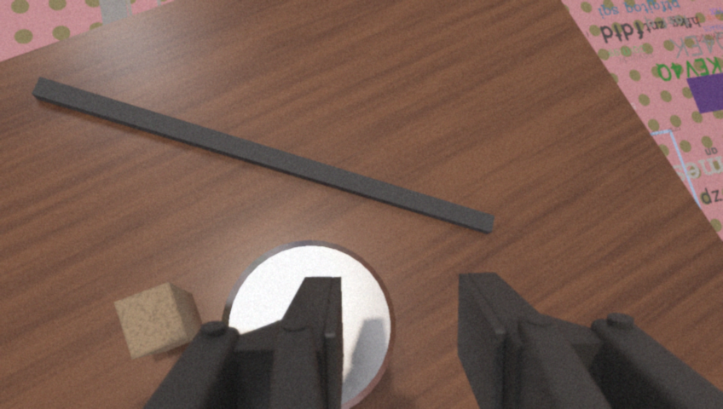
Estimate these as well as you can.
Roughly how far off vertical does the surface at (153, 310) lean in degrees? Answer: 90
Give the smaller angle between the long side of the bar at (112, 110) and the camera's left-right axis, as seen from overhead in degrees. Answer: 14
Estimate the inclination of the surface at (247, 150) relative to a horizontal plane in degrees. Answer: 0
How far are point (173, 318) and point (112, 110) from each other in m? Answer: 0.139
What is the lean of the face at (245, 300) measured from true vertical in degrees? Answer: 90
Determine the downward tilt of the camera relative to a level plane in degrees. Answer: 72
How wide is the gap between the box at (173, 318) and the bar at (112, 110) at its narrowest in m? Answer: 0.079
